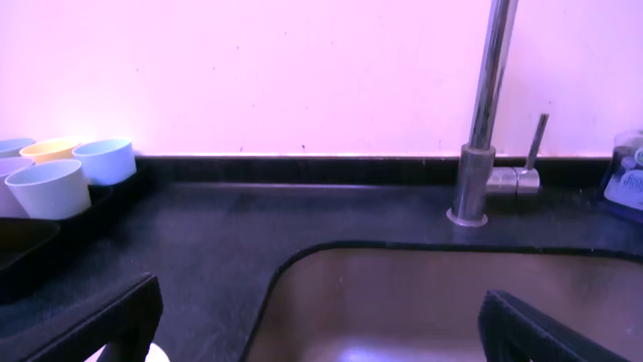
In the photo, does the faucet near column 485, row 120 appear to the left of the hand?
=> no
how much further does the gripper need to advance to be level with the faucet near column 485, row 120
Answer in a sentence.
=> For the fingertips to be even with the faucet near column 485, row 120, the arm must advance 28.5 cm.
